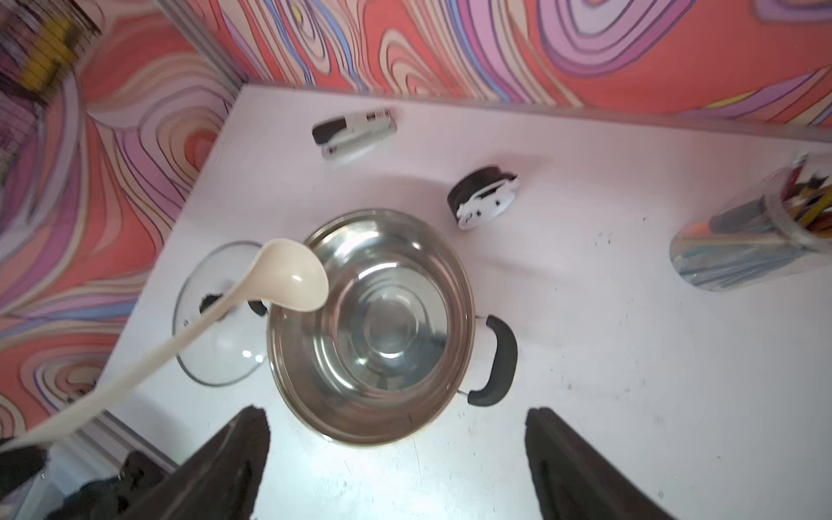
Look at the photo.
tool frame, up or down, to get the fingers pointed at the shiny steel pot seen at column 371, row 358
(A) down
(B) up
(A) down
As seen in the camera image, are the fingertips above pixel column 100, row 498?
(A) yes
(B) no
(A) yes
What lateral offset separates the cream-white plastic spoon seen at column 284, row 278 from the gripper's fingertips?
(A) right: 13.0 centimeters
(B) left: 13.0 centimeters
(B) left: 13.0 centimeters
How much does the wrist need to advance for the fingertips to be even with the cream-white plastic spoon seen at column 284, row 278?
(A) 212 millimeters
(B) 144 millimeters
(A) 212 millimeters
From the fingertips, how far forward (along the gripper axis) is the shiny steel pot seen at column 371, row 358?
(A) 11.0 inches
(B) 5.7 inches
(A) 11.0 inches
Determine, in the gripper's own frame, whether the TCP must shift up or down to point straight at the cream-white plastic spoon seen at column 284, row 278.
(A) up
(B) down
(B) down
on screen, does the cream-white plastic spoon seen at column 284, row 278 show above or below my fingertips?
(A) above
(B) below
(A) above
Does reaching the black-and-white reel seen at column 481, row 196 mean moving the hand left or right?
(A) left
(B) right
(B) right
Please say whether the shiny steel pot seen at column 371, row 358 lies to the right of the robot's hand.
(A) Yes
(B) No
(B) No
